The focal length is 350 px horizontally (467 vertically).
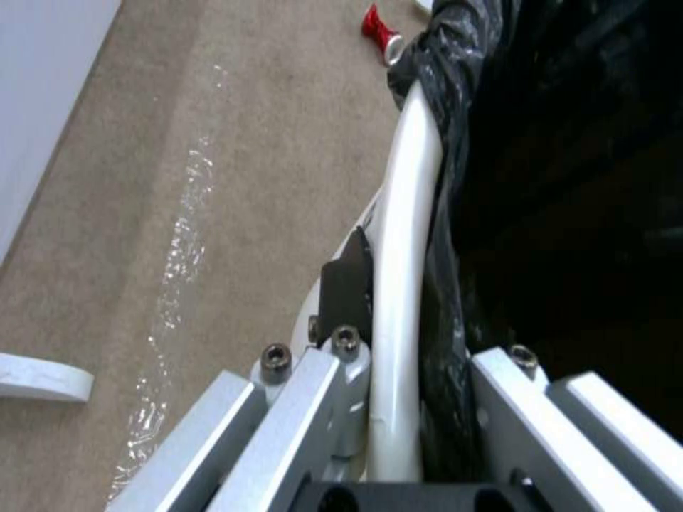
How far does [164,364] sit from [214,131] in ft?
1.062

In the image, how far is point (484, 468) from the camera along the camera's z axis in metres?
0.088

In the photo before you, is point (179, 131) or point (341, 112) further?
point (341, 112)

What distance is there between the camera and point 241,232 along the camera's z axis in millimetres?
568

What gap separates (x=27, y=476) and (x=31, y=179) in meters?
0.293

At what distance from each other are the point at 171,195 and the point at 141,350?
0.636ft

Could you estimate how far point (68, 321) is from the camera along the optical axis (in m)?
0.458

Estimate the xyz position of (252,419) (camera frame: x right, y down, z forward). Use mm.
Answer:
(-21, 29, 81)

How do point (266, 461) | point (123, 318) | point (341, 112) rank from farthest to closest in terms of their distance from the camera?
1. point (341, 112)
2. point (123, 318)
3. point (266, 461)

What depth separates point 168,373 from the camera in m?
0.464

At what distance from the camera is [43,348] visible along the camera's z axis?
17.31 inches

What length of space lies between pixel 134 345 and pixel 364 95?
570 millimetres

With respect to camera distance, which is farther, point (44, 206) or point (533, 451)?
point (44, 206)

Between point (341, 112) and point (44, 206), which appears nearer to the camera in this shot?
point (44, 206)

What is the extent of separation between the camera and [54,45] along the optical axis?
0.498 m

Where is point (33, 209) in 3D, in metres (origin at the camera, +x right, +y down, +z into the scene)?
(-0.445, -0.049, 0.496)

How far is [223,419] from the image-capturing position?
7.3 centimetres

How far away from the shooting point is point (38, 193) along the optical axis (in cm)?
50.5

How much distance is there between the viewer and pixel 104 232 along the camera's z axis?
20.18 inches

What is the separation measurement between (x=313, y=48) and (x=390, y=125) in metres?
0.221

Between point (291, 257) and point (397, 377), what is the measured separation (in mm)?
497

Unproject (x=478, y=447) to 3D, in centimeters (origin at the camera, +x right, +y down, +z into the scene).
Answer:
(3.5, 3.7, 8.8)

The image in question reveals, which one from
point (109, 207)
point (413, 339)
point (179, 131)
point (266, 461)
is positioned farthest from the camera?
point (179, 131)
